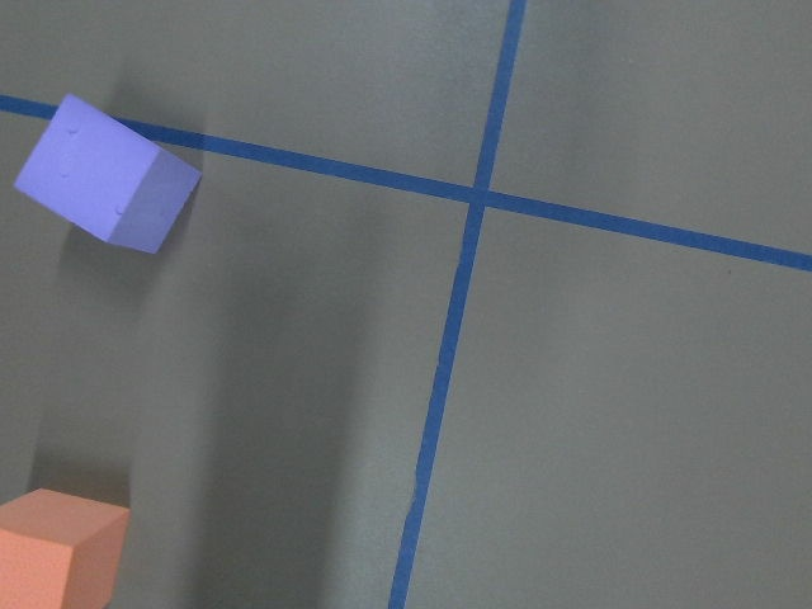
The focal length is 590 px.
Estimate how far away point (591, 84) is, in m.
0.376
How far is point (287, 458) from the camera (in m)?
0.374
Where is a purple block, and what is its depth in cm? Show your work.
Pixel: (91, 170)
Opposite edges: (79, 226), (135, 133)
Size in pixels = √((135 − 79)² + (226 − 133)²) = 109 px
Real size ≈ 6.0 cm
Distance from the camera = focal length × real size / size in pixels = 590 × 6.0 / 109 = 32.5 cm
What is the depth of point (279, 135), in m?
0.379
